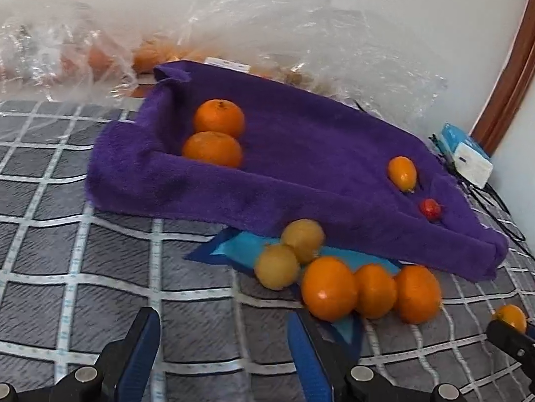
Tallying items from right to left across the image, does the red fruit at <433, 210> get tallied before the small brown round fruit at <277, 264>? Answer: Yes
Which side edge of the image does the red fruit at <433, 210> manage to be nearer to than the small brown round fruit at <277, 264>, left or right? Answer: Right
